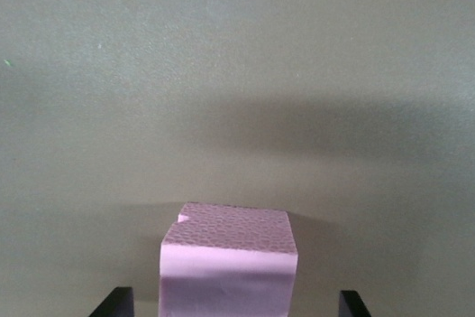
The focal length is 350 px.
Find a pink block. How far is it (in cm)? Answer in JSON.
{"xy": [229, 258], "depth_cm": 15.3}
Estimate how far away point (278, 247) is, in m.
0.16
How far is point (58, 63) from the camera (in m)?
0.19
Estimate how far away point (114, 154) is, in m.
0.20
